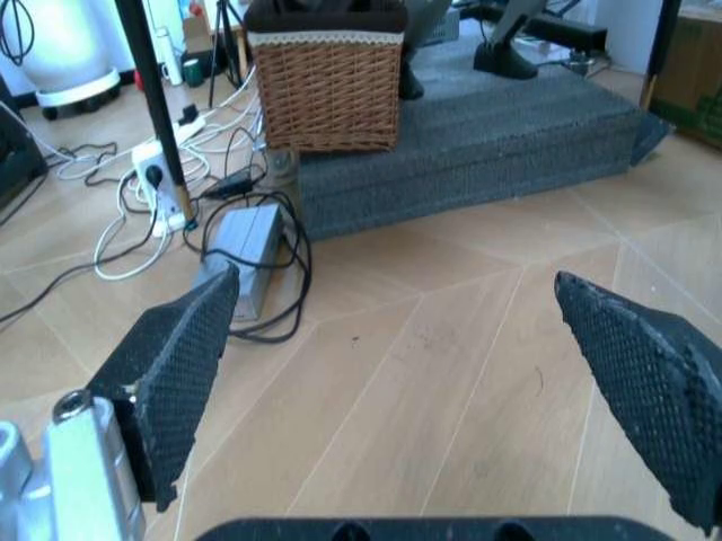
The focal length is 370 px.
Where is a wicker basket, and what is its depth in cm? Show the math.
Location: (327, 81)
Opposite edges: (260, 90), (397, 90)
Span in pixels = 397 - 260 = 137 px
True span ≈ 28.7 cm
Distance from the camera = focal length * true span / span in pixels = 370 * 28.7 / 137 = 77.5 cm
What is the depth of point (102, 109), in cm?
191.1
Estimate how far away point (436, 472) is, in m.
0.47
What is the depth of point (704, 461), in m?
0.07
